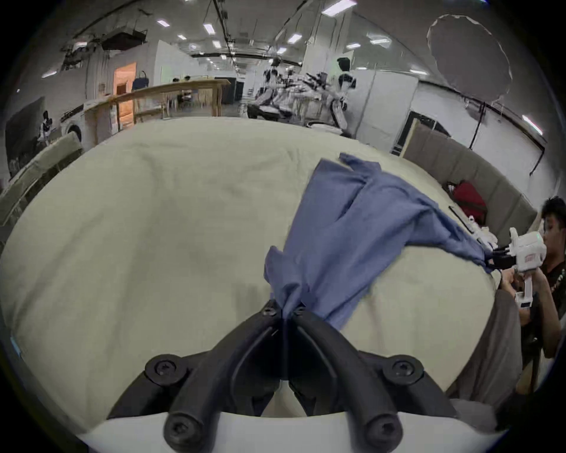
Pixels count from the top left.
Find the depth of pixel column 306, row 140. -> Estimated at 57.0 cm.
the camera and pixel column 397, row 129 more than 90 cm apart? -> Yes.
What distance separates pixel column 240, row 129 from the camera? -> About 55.1 cm from the camera.
